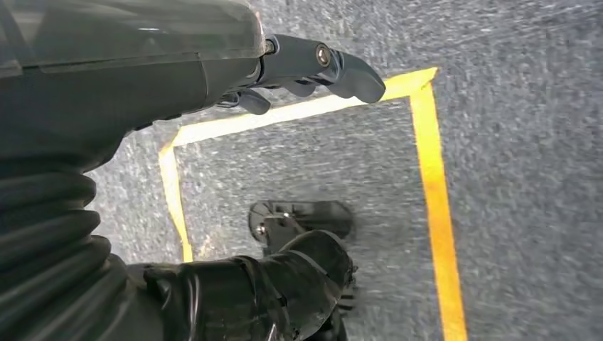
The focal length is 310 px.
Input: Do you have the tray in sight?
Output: nope
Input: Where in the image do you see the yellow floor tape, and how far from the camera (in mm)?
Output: 433,205, 212 mm
